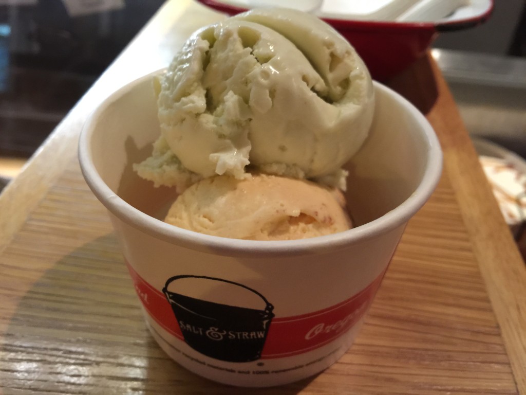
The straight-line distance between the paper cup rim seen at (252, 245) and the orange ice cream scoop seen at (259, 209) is 29 millimeters.
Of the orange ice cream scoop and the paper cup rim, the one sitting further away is the orange ice cream scoop.
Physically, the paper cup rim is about 83 millimeters in length.
